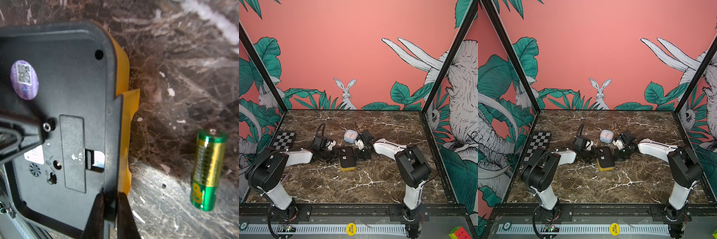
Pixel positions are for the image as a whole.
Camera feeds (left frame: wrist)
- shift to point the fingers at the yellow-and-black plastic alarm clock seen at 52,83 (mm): 40 left; 69 up
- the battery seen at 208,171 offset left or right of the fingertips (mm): 58 right
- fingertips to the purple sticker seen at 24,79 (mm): 103
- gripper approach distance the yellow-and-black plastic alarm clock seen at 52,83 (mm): 32
